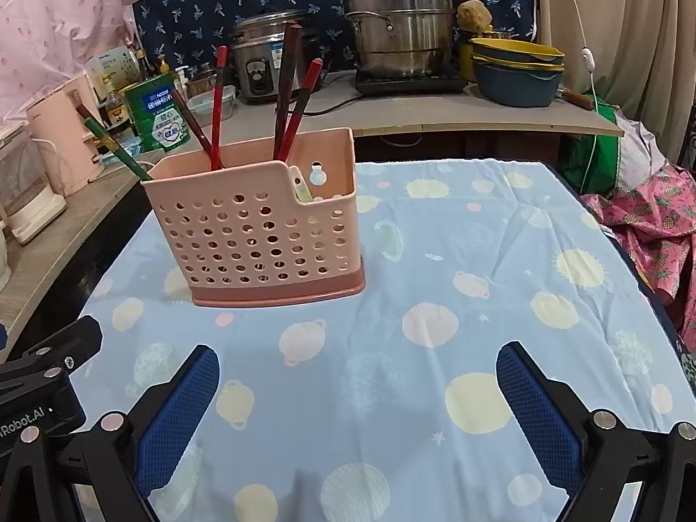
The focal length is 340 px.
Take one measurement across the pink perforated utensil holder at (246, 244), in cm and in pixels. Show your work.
Real size ≈ 15.8 cm
Edge pixels: (244, 141), (268, 306)
Size in the image = √((268 − 244)² + (306 − 141)²) = 167 px
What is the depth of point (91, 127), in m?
0.192
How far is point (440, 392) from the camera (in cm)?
24.0
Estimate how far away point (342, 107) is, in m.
0.746
